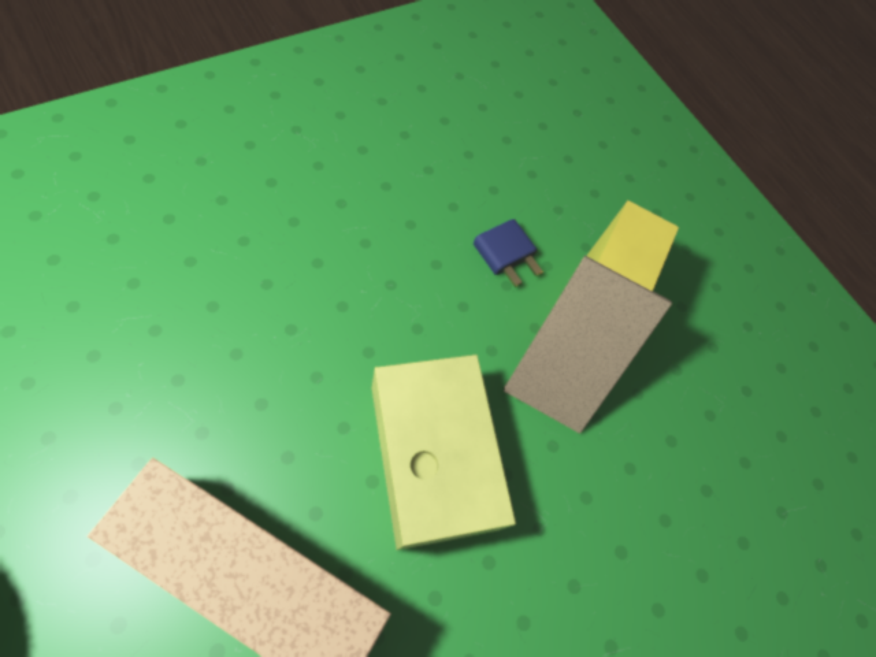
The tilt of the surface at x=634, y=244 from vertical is 90°.
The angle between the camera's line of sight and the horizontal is 65°.
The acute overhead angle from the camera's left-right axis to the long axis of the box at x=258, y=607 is 30°.
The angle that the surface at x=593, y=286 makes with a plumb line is 40°.
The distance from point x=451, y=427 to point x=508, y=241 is 18 cm.
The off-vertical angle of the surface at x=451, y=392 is 90°.
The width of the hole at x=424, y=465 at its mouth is 2 cm.
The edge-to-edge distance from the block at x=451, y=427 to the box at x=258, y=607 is 4 cm.
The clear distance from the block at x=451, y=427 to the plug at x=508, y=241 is 9 cm.
